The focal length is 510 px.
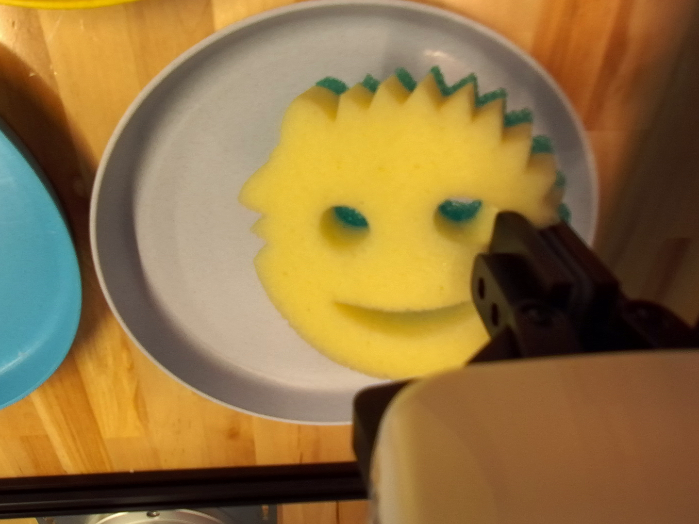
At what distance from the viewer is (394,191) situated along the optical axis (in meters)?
0.15

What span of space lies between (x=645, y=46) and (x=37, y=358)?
355 mm

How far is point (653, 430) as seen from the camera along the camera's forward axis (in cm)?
7.0

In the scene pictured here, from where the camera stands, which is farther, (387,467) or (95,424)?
(95,424)

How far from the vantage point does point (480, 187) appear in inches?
5.84

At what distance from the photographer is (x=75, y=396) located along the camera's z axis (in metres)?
0.33

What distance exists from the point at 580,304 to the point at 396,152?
6.2 centimetres

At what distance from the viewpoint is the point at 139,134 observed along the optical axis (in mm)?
222

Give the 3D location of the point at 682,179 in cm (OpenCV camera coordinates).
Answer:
(17.8, -4.5, 28.8)

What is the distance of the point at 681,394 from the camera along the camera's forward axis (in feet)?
0.25

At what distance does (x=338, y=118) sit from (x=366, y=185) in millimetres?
21

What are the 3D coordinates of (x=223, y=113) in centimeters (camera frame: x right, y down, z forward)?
(-5.8, -6.8, 23.2)

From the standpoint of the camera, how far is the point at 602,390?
0.08 meters

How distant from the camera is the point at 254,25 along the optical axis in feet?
0.64

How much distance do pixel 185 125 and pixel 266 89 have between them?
0.04 metres

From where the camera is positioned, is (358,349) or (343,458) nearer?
(358,349)

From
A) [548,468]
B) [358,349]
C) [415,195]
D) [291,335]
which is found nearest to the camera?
[548,468]
